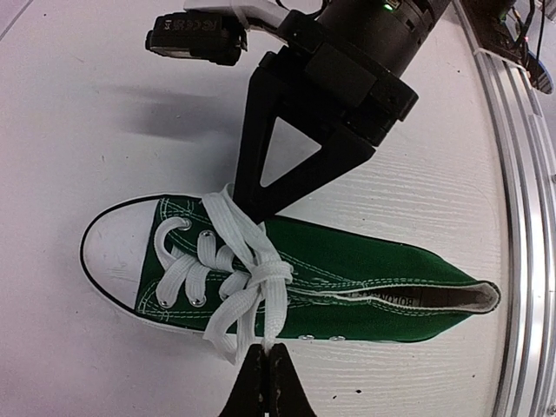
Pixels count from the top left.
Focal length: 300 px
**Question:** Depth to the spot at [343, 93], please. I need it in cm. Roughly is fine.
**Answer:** Somewhere near 11cm.

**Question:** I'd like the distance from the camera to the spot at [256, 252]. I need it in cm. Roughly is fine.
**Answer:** About 14cm from the camera.

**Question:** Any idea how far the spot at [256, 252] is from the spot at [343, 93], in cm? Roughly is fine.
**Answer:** About 8cm, straight-line.

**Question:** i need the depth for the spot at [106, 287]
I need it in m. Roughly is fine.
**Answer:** Close to 0.16m.

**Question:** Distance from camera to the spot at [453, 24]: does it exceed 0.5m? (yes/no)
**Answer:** No

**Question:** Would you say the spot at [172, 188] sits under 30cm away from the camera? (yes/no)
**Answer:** Yes

